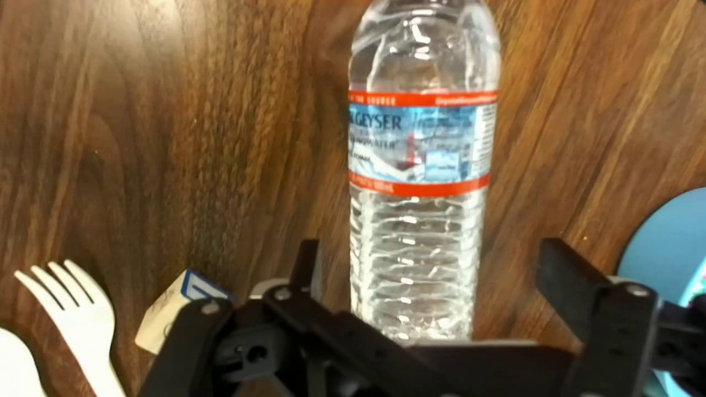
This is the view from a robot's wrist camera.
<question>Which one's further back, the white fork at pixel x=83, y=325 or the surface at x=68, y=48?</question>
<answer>the white fork at pixel x=83, y=325</answer>
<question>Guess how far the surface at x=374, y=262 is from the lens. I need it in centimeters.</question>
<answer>16.9 centimeters</answer>
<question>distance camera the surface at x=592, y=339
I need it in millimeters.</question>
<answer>89 millimeters</answer>
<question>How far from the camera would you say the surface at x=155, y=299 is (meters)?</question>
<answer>0.206 meters</answer>
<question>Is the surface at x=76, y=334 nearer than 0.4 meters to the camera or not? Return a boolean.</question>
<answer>true</answer>
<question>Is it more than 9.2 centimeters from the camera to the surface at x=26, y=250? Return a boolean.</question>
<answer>true</answer>
